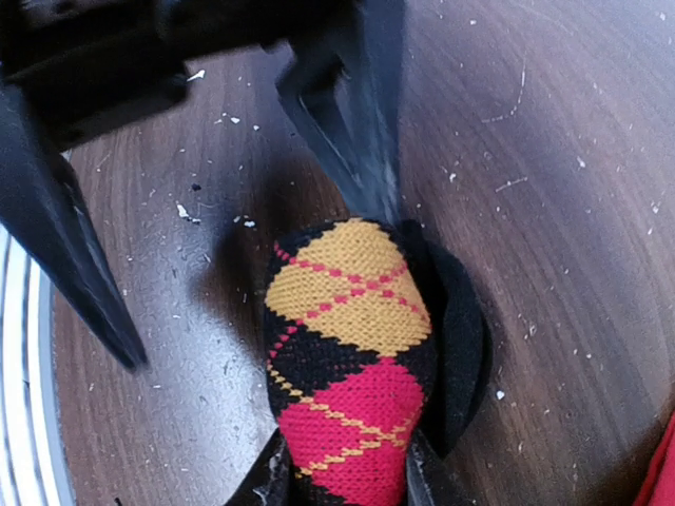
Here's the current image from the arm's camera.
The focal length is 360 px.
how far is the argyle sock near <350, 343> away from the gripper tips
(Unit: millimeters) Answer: 38 mm
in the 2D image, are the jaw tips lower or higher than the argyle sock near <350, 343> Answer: lower
